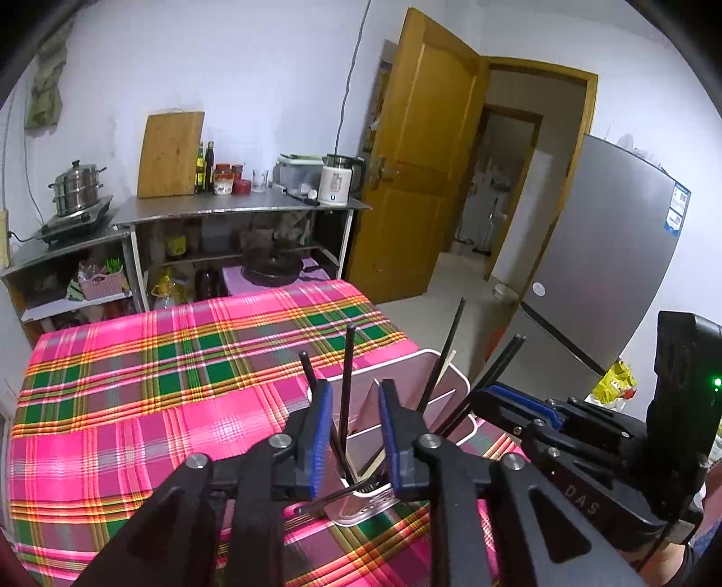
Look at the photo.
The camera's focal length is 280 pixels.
Could you estimate how much farther the surface at (501,249) is from the camera than the surface at (143,332)? Tell me briefly. About 232.6 cm further away.
farther from camera: the surface at (567,381) or the surface at (417,442)? Answer in a sentence. The surface at (567,381) is the more distant one.
When you look at this picture and think about how far things are from the camera, which would you say is nearer, the surface at (354,220) or the surface at (255,205)? Tell me briefly. the surface at (255,205)
What's the camera's distance to the surface at (525,280)? Tell me briefly. Somewhere near 253.8 cm.
